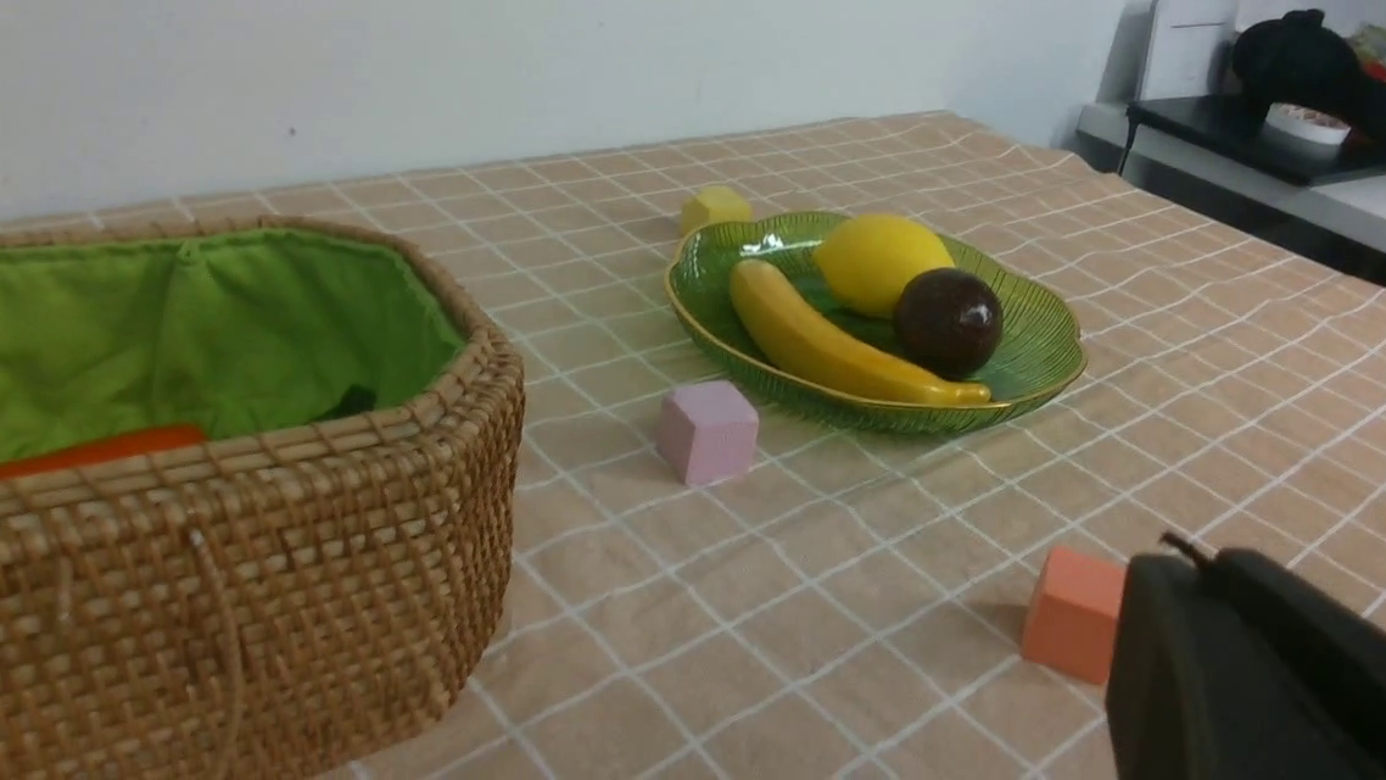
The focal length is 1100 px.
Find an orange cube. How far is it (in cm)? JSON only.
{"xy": [1072, 613], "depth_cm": 43.9}
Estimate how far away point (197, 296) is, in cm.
41.3
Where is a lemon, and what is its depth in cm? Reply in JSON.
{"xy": [877, 251], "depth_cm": 66.6}
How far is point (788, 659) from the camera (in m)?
0.436
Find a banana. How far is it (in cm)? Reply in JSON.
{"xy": [802, 339], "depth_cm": 60.6}
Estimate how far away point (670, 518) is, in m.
0.506
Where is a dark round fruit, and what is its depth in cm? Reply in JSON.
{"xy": [948, 318], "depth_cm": 60.7}
